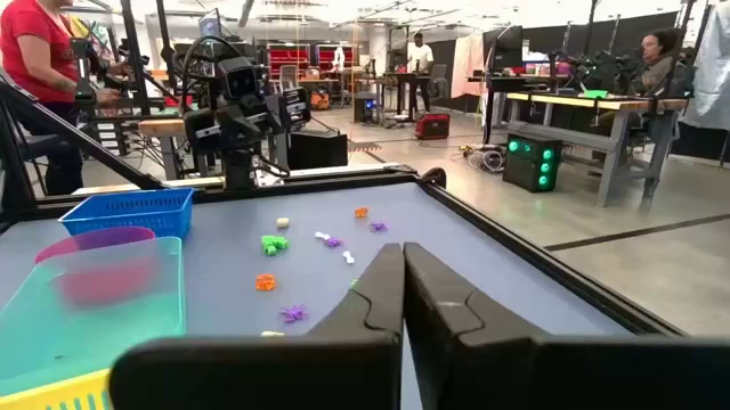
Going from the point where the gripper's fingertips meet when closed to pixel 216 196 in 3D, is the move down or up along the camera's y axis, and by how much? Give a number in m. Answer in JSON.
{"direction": "up", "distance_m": 0.033}

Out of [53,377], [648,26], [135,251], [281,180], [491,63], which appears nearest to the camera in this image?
[53,377]

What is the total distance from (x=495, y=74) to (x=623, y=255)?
2472 millimetres

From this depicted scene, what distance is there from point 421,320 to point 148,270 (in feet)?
1.43

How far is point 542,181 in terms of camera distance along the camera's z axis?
3108mm

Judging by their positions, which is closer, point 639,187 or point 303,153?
point 303,153

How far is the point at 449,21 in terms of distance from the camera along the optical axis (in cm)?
455.1

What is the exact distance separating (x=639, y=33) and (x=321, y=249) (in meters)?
3.96

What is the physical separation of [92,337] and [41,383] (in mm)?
53

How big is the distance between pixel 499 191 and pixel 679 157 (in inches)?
93.28

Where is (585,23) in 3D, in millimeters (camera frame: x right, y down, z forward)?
(2174, -1760, 3570)

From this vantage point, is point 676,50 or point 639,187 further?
point 639,187

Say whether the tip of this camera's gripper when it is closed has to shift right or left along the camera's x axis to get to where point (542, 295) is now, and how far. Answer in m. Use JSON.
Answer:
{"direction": "right", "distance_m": 0.183}

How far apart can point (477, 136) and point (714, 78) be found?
2.20 meters

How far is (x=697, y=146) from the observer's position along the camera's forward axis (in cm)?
347.1

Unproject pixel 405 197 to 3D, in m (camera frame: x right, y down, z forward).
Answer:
(0.081, -0.012, 0.699)

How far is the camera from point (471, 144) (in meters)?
4.40

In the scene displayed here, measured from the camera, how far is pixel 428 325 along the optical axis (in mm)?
77

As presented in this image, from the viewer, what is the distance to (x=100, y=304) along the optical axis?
393 millimetres

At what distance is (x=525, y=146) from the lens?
3.16 metres

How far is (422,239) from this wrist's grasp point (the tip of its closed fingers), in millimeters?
426

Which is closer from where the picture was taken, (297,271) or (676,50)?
(297,271)

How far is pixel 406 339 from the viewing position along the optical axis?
0.33m

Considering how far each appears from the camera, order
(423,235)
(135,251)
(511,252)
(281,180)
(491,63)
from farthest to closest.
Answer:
(491,63)
(281,180)
(423,235)
(511,252)
(135,251)

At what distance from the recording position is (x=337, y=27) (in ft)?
14.50

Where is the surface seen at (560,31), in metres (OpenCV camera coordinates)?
(2.011, -1.754, 3.726)

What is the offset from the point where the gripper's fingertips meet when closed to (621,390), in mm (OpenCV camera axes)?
(15, 0, -73)
